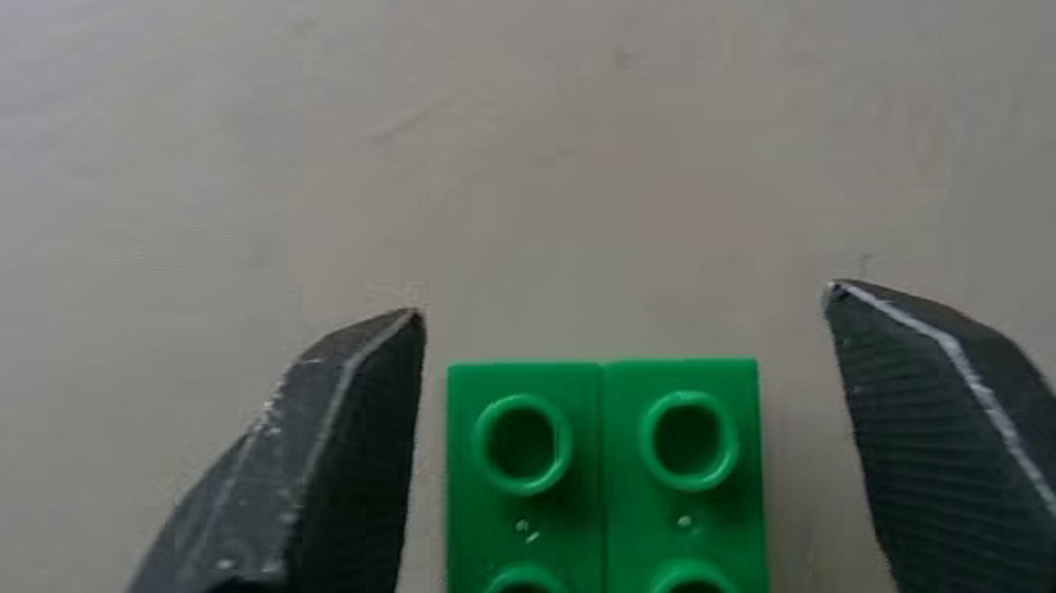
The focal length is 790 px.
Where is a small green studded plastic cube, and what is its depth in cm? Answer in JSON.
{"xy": [607, 560], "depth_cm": 8.9}
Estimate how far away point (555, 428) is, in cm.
9.0
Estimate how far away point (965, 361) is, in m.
0.072
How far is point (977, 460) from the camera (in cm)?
6.8
